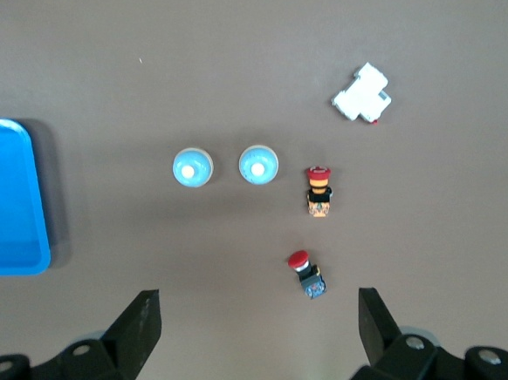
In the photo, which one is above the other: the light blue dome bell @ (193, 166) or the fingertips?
the light blue dome bell @ (193, 166)
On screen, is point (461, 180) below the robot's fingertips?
nope
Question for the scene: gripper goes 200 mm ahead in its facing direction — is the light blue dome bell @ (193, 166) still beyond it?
yep
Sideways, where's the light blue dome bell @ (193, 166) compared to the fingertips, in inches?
left: 5
